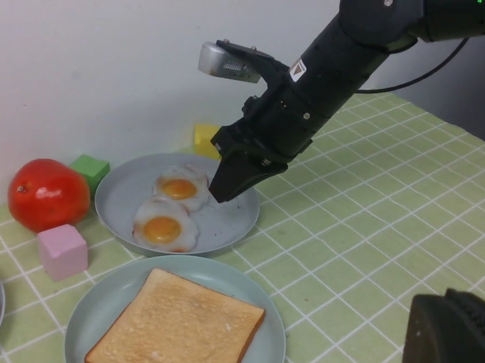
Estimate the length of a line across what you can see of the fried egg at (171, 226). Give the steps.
Real size: about 7.8 cm
Edge pixels: (135, 215), (197, 235)
Apparent size = sqrt((197 - 135)^2 + (235 - 215)^2) = 65 px
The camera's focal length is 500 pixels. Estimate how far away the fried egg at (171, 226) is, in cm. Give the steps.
Distance from the camera = focal length * real size / apparent size = 500 * 7.8 / 65 = 60.0 cm
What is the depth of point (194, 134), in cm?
73.0
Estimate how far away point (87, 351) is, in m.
0.446
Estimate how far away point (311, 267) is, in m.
0.586
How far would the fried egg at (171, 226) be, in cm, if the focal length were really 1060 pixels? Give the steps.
Distance from the camera = focal length * real size / apparent size = 1060 * 7.8 / 65 = 127.2 cm
